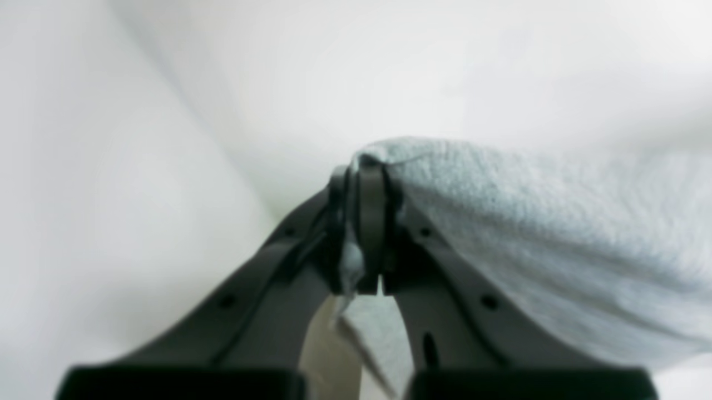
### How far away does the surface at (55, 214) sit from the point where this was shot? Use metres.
Roughly 0.258 m.

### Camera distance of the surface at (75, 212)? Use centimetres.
About 26.9 cm.

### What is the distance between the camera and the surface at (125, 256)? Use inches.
Depth: 11.9 in.

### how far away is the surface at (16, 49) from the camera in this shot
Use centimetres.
That's 24.0 cm.

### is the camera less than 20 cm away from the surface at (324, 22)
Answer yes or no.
No.

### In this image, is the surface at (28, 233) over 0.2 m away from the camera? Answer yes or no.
Yes.

